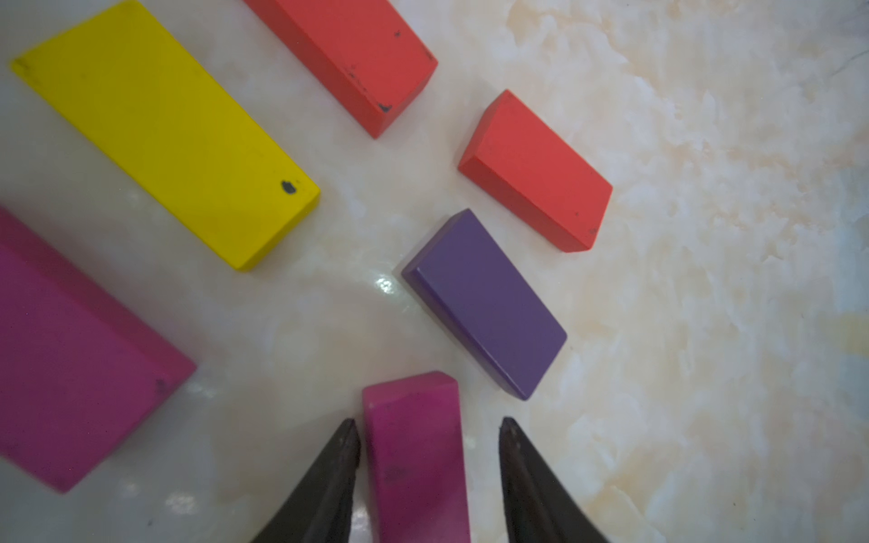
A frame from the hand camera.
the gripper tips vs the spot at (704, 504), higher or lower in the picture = higher
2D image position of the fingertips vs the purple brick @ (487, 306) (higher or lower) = lower
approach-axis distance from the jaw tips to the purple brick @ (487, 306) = 2.2cm
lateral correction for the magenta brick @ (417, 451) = 0.4cm left
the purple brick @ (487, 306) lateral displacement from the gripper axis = 1.9cm right
